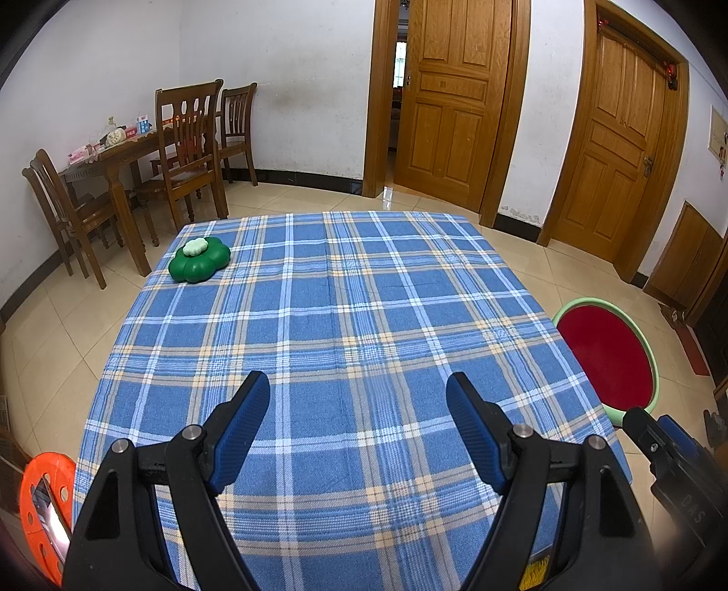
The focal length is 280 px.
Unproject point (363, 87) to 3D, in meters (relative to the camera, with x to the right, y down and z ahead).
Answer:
(0.015, -1.420, 1.467)

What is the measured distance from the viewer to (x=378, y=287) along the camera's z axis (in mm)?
345

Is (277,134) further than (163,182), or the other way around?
(277,134)

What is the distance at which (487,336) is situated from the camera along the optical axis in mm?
290

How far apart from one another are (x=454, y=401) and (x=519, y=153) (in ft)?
6.145

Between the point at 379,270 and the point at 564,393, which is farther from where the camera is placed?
the point at 379,270

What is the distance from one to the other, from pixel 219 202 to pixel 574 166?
2.309 metres

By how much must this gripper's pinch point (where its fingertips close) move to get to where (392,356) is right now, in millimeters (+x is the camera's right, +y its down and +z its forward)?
(31, 19, 138)

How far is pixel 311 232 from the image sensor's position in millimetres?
442

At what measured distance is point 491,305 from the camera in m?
0.330

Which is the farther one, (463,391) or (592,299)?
(592,299)

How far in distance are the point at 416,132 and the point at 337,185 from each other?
766 mm

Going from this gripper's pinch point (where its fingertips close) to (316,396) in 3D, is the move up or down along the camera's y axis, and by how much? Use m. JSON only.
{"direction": "down", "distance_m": 0.048}

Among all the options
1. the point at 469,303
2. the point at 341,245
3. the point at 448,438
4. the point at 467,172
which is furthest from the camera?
the point at 467,172

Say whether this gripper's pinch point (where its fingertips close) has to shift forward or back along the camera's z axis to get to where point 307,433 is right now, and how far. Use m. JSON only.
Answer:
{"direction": "forward", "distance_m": 0.074}

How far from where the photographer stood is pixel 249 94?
1.634 m

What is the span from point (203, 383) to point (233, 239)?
26.9 centimetres

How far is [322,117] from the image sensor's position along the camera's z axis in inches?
67.07

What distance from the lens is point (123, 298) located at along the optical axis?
1.063 metres

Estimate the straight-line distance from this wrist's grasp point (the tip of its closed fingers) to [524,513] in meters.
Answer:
0.098

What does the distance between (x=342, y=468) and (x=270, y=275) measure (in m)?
0.255

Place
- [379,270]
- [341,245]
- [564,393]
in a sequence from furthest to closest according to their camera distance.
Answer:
[341,245] → [379,270] → [564,393]

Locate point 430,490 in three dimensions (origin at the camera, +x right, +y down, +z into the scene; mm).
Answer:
(52, 144, 172)

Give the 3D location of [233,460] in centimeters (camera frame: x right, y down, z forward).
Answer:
(-3.9, 4.9, 6.9)

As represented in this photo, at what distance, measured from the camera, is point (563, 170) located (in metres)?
1.313

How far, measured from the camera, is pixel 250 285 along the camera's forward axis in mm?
337

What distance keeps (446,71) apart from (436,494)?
2267 mm
